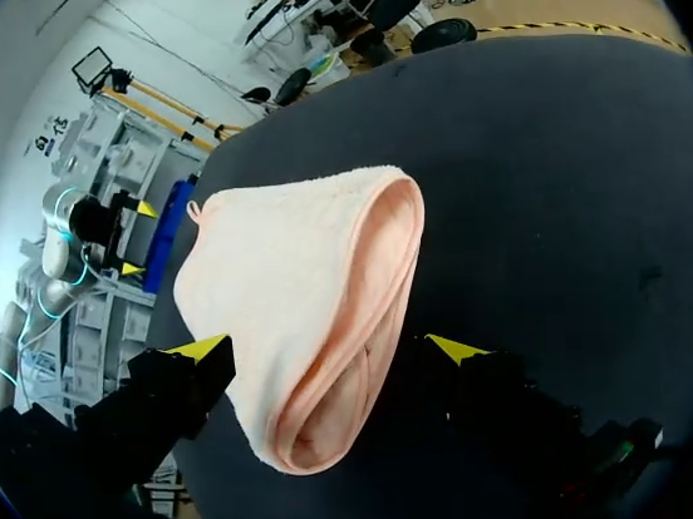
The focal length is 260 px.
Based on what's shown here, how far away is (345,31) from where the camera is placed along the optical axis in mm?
1937

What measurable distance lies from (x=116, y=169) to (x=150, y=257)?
719 millimetres

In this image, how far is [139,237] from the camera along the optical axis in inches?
65.03

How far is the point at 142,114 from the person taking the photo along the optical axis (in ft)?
3.92

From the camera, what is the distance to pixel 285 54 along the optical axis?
1.92m

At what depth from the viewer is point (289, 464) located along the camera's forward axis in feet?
0.37

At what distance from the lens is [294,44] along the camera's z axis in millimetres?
1915

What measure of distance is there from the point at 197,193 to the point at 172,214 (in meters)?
1.17

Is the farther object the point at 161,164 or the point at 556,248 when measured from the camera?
the point at 161,164

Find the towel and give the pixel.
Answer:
(298,280)

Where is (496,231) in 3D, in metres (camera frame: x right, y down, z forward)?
(0.080, -0.014, 0.124)

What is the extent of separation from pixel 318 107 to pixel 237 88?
2.18 metres

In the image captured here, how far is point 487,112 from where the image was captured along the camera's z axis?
143 millimetres

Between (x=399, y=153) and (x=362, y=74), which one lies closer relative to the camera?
(x=399, y=153)

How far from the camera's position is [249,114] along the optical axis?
6.465 ft

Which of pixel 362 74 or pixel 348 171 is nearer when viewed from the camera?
pixel 348 171

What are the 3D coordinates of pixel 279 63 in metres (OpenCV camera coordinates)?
(-0.603, -1.846, 1.926)
